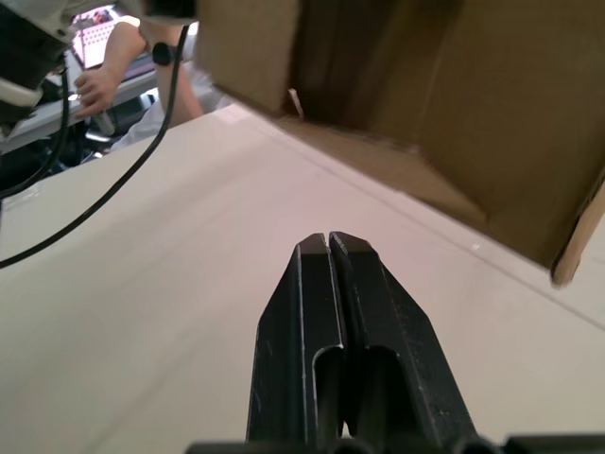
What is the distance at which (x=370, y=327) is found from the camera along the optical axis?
61mm

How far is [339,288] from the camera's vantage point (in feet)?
0.24

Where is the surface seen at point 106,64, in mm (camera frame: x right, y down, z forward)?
(-435, -357, 803)

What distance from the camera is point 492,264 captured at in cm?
29.7

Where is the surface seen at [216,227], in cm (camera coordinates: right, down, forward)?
(-9.5, 0.1, 39.9)

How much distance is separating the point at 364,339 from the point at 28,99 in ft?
0.91

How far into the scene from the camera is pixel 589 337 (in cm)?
23.2

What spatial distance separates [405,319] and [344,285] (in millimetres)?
13

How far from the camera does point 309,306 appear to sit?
65mm

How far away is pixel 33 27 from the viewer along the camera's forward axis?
0.22m

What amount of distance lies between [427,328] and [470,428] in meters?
0.02

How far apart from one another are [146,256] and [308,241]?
0.33 meters

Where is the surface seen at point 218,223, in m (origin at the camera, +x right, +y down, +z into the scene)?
(-0.093, -0.003, 0.404)

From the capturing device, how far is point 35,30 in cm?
21.7

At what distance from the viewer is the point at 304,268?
74mm

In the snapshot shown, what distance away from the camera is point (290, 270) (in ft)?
0.25
